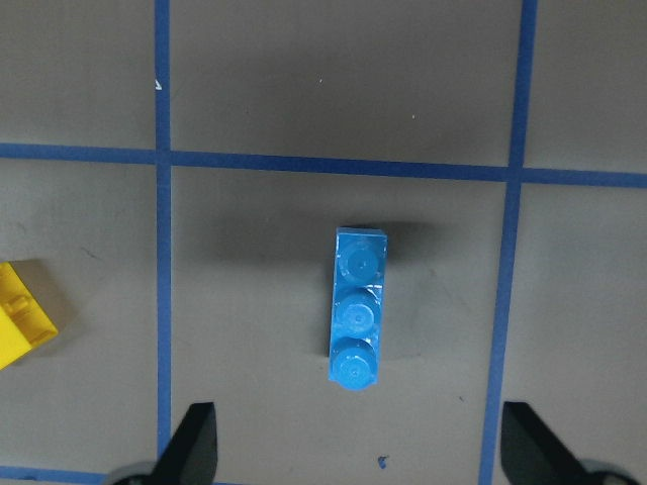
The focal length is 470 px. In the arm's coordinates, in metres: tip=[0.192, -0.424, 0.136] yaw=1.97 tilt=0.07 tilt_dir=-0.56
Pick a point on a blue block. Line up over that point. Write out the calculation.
Blue block: pixel (356, 308)
Where the gripper would land: (358, 317)
Error right in the picture ~ -0.001 m
Error up in the picture ~ 0.006 m
Picture right, in the arm's axes = (cos(yaw), sin(yaw)) = (cos(1.97), sin(1.97)) = (-0.389, 0.921)
Picture up, in the arm's axes = (-sin(yaw), cos(yaw)) = (-0.921, -0.389)
Move = error right * picture right + error up * picture up = -0.001 * (-0.389, 0.921) + 0.006 * (-0.921, -0.389) = (-0.005, -0.003) m
Target = tip + move = (0.192, -0.424) + (-0.005, -0.003) = (0.187, -0.427) m
Distance to move = sqrt((-0.005)**2 + (-0.003)**2) = 0.006 m
Lined up before the move (within 0.02 m)? 0.006 < 0.02, so yes
